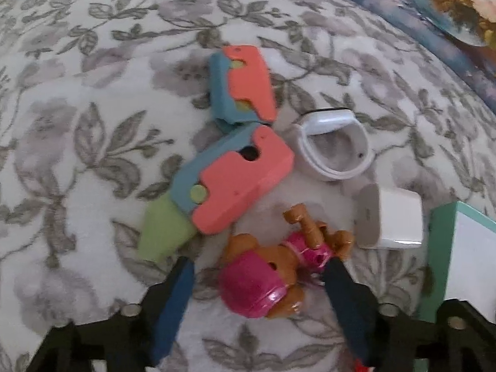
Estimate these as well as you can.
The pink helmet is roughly 2.9 centimeters across.
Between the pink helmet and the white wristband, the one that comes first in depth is the pink helmet.
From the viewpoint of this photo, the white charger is 14.1 centimeters away.
